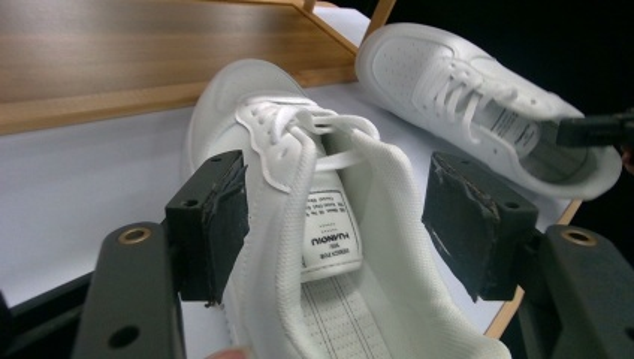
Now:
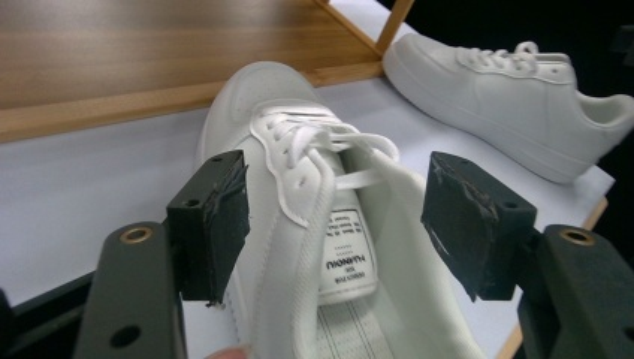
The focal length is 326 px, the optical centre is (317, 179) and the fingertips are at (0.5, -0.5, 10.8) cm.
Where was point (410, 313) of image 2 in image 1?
[394, 286]
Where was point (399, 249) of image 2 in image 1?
[382, 224]
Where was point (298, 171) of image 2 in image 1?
[280, 145]
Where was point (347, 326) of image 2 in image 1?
[334, 304]
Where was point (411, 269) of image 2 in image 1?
[394, 242]
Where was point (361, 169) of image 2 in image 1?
[342, 151]
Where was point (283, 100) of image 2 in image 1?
[267, 92]
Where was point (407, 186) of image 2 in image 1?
[387, 161]
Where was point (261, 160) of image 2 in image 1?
[247, 143]
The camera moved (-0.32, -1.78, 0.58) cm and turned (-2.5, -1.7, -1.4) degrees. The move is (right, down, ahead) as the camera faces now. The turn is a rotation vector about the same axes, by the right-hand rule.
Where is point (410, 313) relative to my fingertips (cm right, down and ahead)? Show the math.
In image 1: (394, 286)
Lens distortion: small
With the camera's turn undone = (394, 286) rotated by (2.5, 1.7, 1.4) degrees = (401, 273)
Shift in y = 273 - 313 = -40 px
Pixels from centre = 273 - 179 = 94 px
Depth = (focal length * move down - pixels from centre * move ahead) / shift = (326 * (-1.78) - 94 * 0.58) / (-40) = (-580.28 - 54.52) / (-40) = -634.8 / (-40) = 15.9 cm
Right of the camera = (x - centre x) * depth / focal length = (410 - 317) * 15.9 / 326 = 4.5 cm
Down from the camera = (y - centre y) * depth / focal length = (313 - 179) * 15.9 / 326 = 6.5 cm
Offset = (right, down, depth) - fingertips = (4.5, 6.5, 15.9) - (0.5, -0.5, 10.8) = (4.0, 7.0, 5.1) cm
If I closed now, would that point be between the fingertips? no
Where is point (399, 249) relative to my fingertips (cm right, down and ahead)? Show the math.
In image 1: (382, 224)
Lens distortion: small
With the camera's turn undone = (382, 224) rotated by (2.5, 1.7, 1.4) degrees = (391, 212)
Shift in y = 212 - 249 = -37 px
Pixels from centre = 212 - 179 = 33 px
Depth = (focal length * move down - pixels from centre * move ahead) / shift = (326 * (-1.78) - 33 * 0.58) / (-37) = (-580.28 - 19.14) / (-37) = -599.42 / (-37) = 16.2 cm
Right of the camera = (x - centre x) * depth / focal length = (399 - 317) * 16.2 / 326 = 4.1 cm
Down from the camera = (y - centre y) * depth / focal length = (249 - 179) * 16.2 / 326 = 3.5 cm
Offset = (right, down, depth) - fingertips = (4.1, 3.5, 16.2) - (0.5, -0.5, 10.8) = (3.6, 4.0, 5.4) cm
If I closed now, would that point be between the fingertips? no
